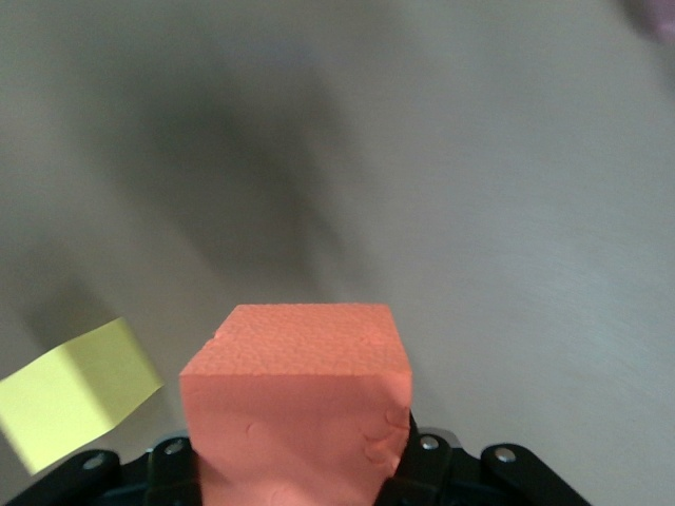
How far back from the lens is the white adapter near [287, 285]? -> This photo doesn't show any white adapter.
